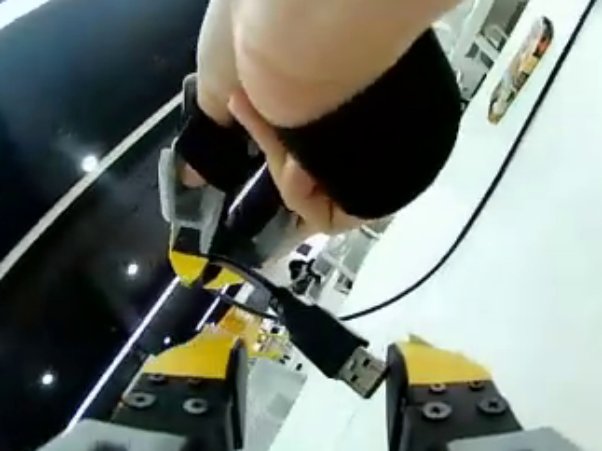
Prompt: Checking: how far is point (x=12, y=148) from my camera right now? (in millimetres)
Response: 2108 mm

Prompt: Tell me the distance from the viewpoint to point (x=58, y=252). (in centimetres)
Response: 308.0 cm

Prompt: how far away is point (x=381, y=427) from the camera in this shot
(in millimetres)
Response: 334 mm

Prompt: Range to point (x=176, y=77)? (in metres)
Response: 3.461 m

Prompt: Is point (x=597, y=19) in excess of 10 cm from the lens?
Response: yes

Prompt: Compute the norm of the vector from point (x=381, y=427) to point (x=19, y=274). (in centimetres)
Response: 343.6 cm

